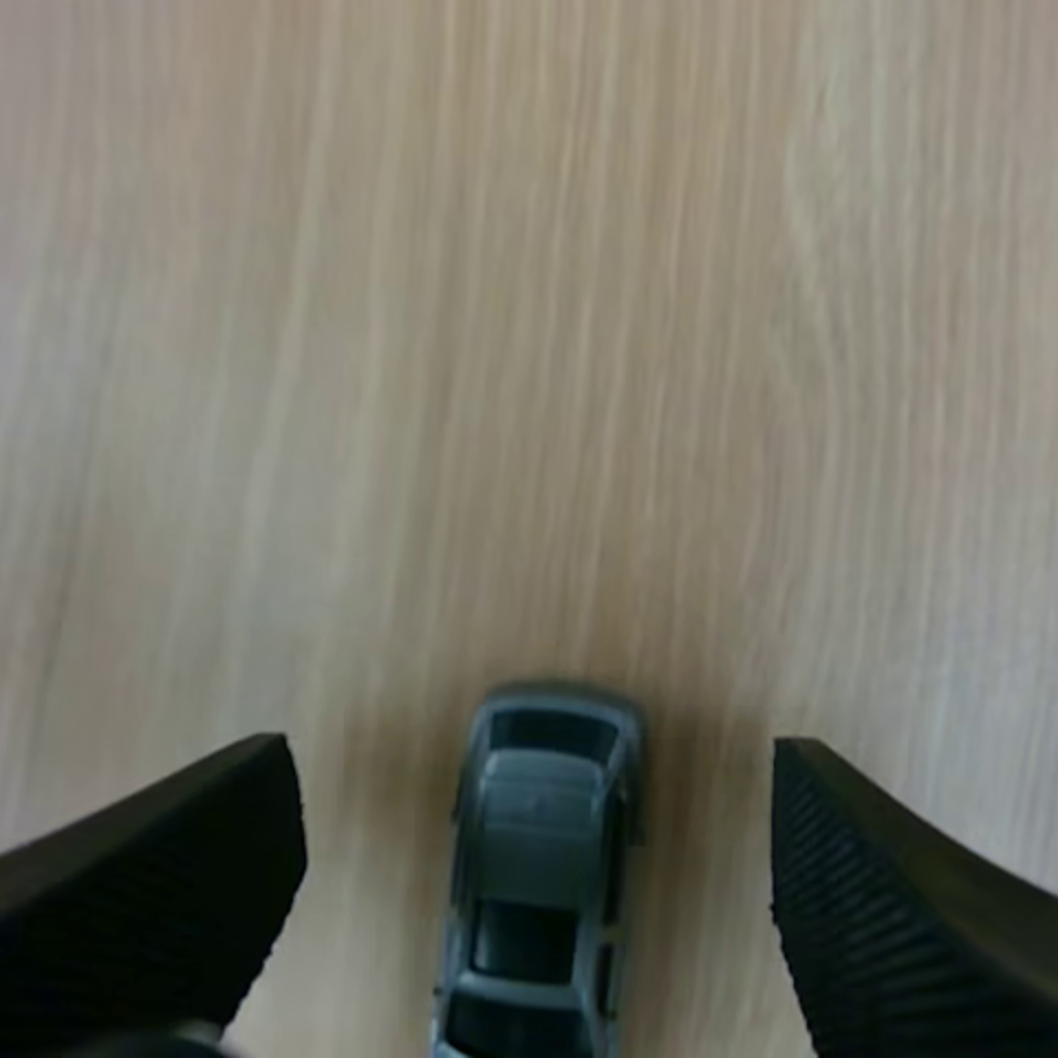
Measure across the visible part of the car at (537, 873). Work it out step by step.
Actual size ~ 2.3 cm
Edge pixels: (452, 865), (623, 883)
Size in pixels = sqrt((623 - 452)**2 + (883 - 865)**2) = 172 px
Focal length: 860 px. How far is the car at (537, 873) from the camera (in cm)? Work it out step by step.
Distance = focal length * actual size / size in pixels = 860 * 2.3 / 172 = 11.5 cm
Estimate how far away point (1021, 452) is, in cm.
13.5
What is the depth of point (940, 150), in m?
0.137
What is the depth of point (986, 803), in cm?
13.2
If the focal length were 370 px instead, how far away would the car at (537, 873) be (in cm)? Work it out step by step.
Distance = focal length * actual size / size in pixels = 370 * 2.3 / 172 = 4.9 cm
